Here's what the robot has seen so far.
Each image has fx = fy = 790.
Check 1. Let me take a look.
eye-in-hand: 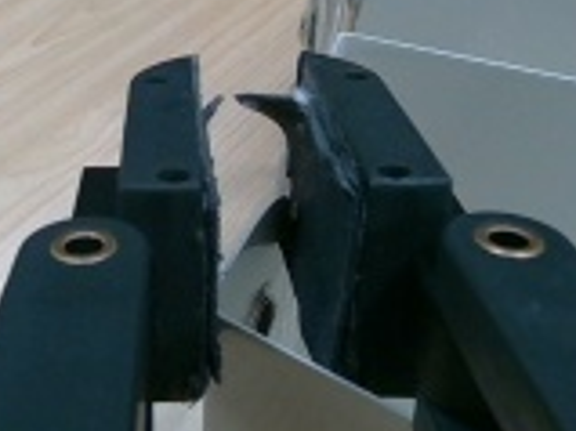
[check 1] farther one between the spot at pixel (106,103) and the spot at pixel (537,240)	The spot at pixel (106,103)
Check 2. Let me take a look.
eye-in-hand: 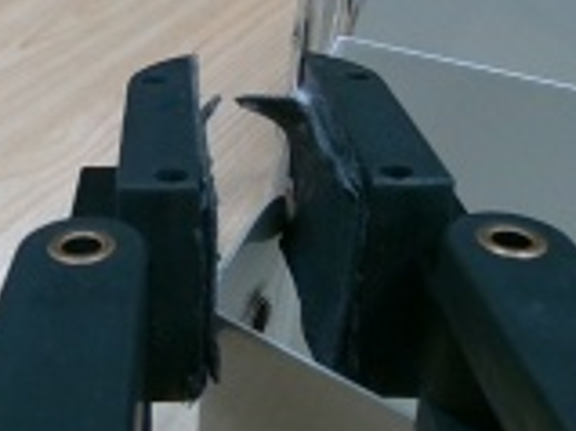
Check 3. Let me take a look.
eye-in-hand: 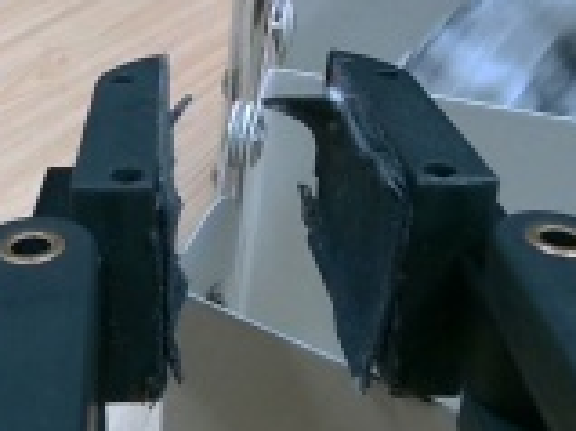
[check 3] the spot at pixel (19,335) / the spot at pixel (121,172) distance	1.0 inches
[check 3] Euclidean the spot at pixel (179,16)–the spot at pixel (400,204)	17.0 inches
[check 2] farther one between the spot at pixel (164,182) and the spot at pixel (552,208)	The spot at pixel (552,208)
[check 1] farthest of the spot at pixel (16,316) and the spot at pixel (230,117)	The spot at pixel (230,117)
